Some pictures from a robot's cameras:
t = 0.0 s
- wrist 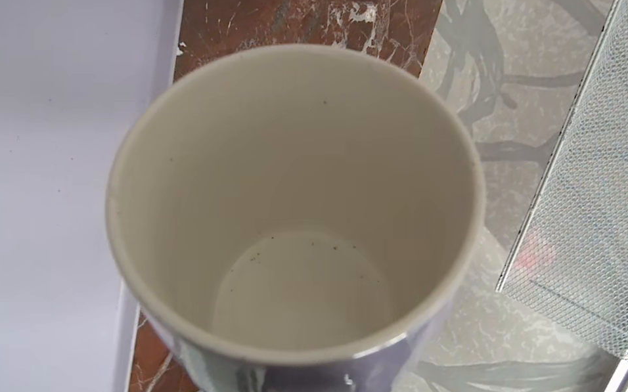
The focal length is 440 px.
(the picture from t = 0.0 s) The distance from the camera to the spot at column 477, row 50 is 637 mm.
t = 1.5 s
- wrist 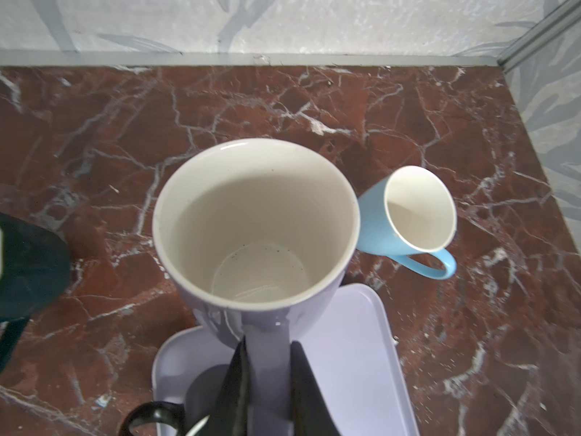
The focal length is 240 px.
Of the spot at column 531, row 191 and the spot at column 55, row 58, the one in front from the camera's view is the spot at column 55, row 58.
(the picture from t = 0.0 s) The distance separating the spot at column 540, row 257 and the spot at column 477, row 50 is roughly 287 mm.
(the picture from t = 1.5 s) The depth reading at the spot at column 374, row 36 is 432 mm.
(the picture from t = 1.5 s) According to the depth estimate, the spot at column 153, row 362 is 242 mm from the camera.
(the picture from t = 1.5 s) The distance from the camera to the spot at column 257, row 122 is 340 mm.
